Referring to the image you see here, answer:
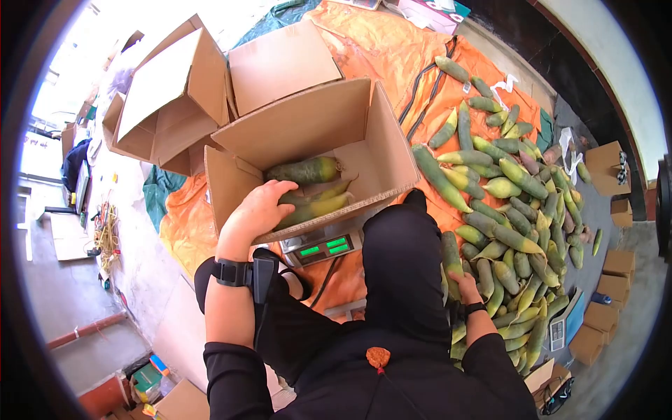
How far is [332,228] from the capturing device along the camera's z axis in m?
0.606

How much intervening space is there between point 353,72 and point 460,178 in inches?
23.43

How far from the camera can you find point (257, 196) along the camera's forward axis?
0.991ft

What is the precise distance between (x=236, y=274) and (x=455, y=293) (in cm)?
56.4

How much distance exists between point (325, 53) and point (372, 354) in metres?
0.789

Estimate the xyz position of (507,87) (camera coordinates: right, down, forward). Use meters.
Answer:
(0.821, -0.623, 0.736)

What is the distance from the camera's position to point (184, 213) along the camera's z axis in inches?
28.69

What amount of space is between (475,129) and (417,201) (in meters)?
0.425

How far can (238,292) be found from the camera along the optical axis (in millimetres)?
260

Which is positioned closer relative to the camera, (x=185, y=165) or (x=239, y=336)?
(x=239, y=336)

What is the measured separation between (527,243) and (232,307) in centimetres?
80.5

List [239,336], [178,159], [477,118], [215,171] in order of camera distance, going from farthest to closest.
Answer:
[477,118]
[178,159]
[215,171]
[239,336]

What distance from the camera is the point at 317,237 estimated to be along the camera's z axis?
60.3 cm

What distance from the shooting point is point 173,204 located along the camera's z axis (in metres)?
0.695

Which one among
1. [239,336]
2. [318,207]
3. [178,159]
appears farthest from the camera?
[178,159]

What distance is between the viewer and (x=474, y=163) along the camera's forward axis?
69.1 centimetres

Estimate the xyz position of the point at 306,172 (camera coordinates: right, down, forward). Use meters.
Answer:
(-0.101, -0.095, 0.537)

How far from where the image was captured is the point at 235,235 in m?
0.267

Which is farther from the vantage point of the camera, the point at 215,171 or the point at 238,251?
the point at 215,171

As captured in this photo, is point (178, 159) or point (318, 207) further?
point (178, 159)

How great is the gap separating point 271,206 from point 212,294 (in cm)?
16.0

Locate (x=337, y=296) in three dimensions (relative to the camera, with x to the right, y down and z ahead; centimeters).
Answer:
(-3.4, 31.1, 72.8)

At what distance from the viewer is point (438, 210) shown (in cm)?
71.7
